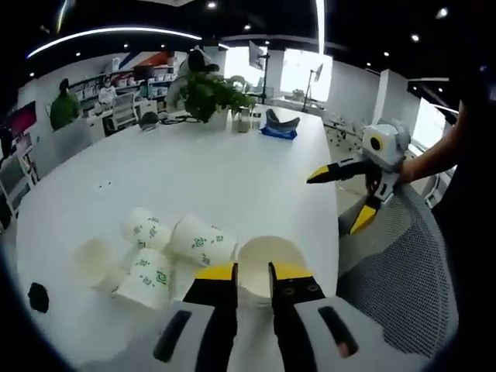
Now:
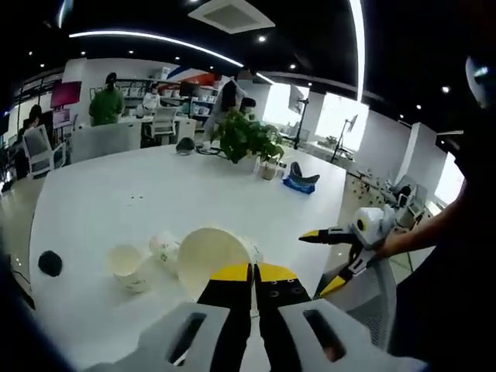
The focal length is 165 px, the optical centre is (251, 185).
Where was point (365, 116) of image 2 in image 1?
[330, 67]
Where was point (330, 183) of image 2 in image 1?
[310, 129]
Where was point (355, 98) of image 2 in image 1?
[317, 51]
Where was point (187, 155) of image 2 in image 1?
[153, 129]
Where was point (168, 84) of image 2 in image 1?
[121, 73]
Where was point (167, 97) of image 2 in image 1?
[122, 87]
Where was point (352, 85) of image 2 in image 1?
[312, 38]
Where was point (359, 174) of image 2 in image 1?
[333, 123]
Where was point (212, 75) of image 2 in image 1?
[164, 53]
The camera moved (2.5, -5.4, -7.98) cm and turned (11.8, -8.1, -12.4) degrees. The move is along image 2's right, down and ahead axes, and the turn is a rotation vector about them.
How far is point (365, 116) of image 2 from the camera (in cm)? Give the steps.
In image 1: (330, 67)
Lens distortion: too large to triangulate
Depth by eye ≈ 395.7 cm
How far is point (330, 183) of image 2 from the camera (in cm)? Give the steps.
In image 1: (310, 129)
Lens distortion: too large to triangulate
Depth by eye ≈ 108.9 cm
